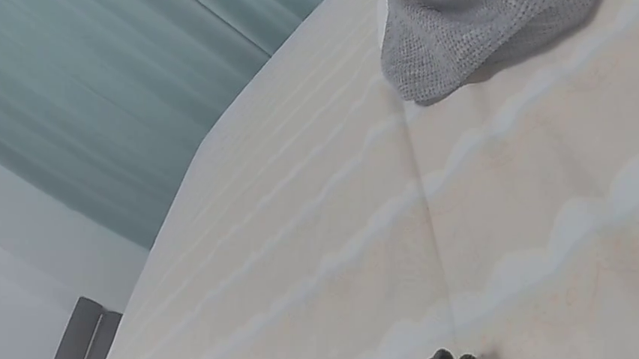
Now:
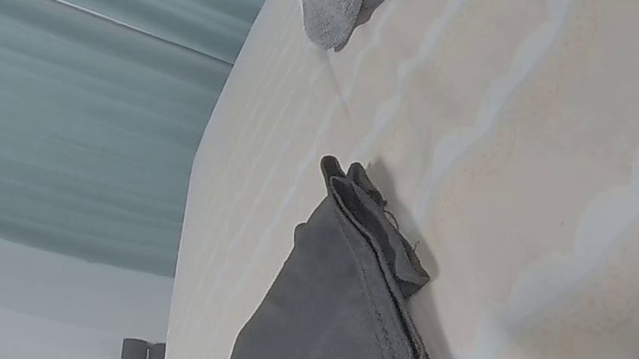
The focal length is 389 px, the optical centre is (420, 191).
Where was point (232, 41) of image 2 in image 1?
[277, 32]
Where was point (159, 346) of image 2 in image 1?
[114, 315]
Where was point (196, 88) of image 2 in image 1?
[226, 70]
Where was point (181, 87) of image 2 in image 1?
[212, 64]
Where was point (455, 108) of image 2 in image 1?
out of view
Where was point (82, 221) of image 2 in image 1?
[73, 166]
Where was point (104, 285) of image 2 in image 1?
[78, 236]
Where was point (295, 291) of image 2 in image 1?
out of view
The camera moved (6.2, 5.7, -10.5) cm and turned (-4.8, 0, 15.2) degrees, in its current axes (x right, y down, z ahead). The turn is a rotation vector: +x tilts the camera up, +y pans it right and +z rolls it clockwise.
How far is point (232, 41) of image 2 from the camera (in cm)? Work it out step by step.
Match in image 1: (277, 32)
Lens distortion: too large to triangulate
Estimated depth ~ 146.5 cm
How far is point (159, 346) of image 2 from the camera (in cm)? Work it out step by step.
Match in image 1: (114, 315)
Lens distortion: too large to triangulate
Estimated depth ~ 203.6 cm
